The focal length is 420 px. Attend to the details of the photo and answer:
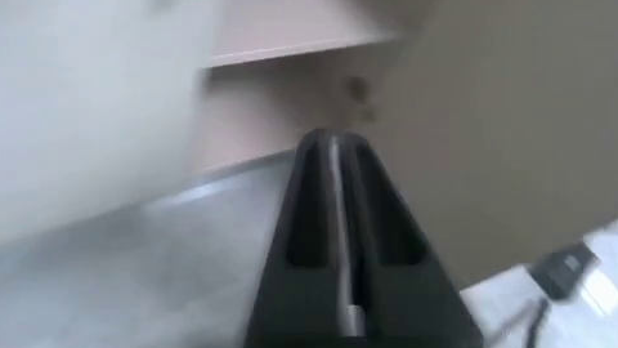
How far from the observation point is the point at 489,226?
698 millimetres

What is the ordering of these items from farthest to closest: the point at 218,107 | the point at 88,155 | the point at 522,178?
1. the point at 218,107
2. the point at 522,178
3. the point at 88,155

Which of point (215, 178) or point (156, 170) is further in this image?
point (215, 178)

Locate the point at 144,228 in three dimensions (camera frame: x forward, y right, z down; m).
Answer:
(0.749, -0.296, 0.098)

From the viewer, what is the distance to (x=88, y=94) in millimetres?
389

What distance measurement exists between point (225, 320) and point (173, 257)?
148 millimetres

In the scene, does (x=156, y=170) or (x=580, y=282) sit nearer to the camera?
(x=156, y=170)

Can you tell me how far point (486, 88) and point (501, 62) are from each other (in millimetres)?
44

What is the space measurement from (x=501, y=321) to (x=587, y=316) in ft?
0.897

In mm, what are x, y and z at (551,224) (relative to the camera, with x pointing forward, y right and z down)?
(608, 352, 74)

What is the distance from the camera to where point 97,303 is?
68.1 centimetres

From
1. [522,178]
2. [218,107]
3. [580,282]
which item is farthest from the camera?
[580,282]

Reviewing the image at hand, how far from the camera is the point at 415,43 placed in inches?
26.32

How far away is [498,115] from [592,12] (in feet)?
0.574

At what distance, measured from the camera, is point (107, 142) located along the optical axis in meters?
0.471

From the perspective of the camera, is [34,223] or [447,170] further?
[447,170]

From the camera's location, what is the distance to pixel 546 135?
1.859 ft

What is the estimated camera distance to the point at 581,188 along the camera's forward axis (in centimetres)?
55.7

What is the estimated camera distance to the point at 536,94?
0.557 m

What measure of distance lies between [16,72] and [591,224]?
674 mm

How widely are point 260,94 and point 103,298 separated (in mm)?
466

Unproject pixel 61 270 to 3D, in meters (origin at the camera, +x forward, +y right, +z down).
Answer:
(0.675, -0.405, 0.156)

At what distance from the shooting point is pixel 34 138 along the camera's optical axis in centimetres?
40.1
